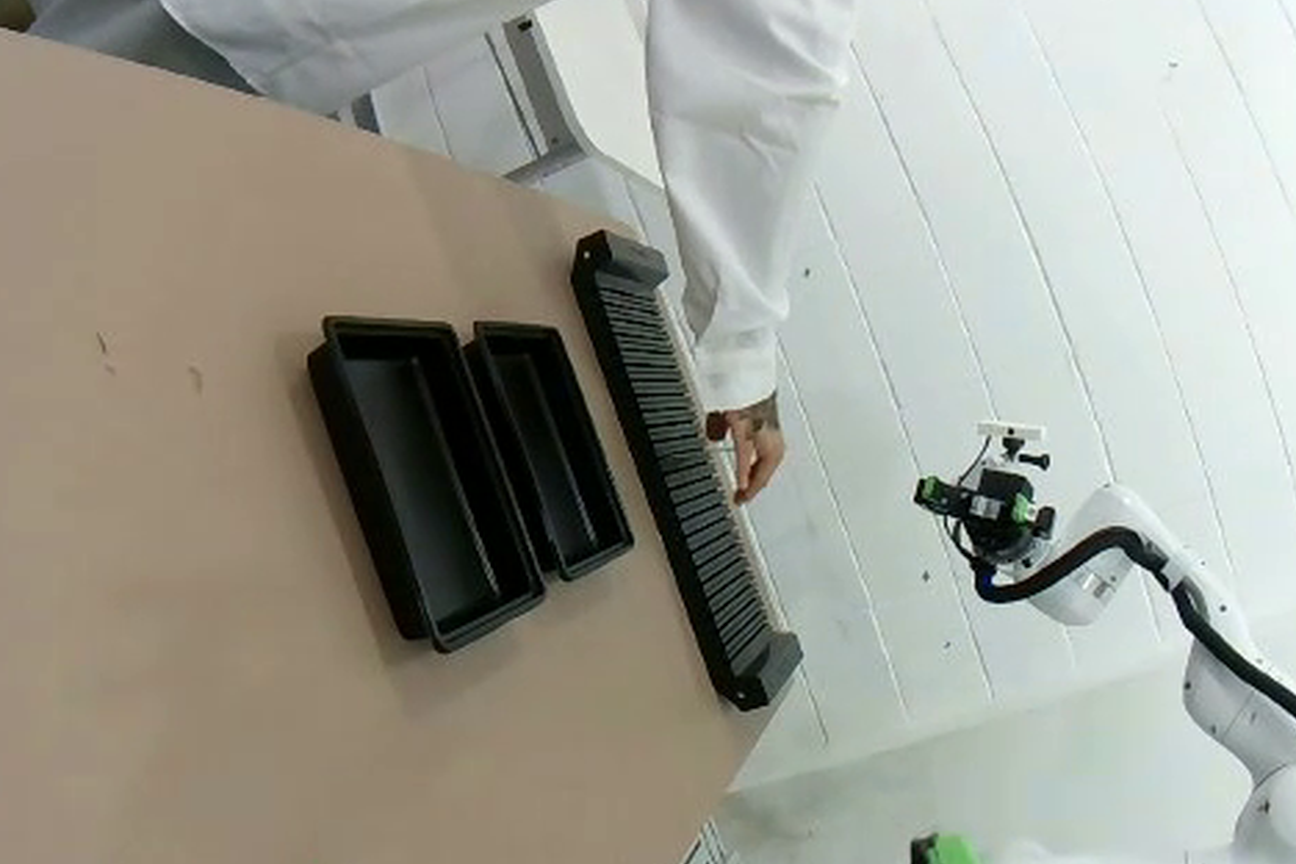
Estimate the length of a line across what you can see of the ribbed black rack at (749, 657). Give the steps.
True size ≈ 47.1 cm
Edge pixels: (604, 233), (768, 700)
Apparent size = sqrt((768 - 604)^2 + (700 - 233)^2) = 495 px
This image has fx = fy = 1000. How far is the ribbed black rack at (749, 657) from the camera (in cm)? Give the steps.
Depth = focal length * true size / apparent size = 1000 * 47.1 / 495 = 95.2 cm
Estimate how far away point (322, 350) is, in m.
0.498
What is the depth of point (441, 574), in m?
0.575
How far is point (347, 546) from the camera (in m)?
0.504
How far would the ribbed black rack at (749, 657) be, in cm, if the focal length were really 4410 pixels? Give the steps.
Depth = focal length * true size / apparent size = 4410 * 47.1 / 495 = 419.6 cm
